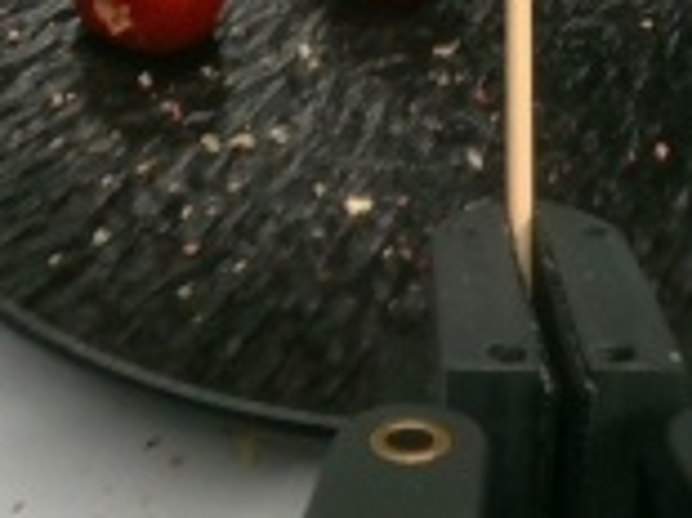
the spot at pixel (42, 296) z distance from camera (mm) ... 140
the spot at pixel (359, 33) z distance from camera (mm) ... 206
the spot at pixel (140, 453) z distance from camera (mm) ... 151
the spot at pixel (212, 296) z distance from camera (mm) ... 150
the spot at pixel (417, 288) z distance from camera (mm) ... 161
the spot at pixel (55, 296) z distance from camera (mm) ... 141
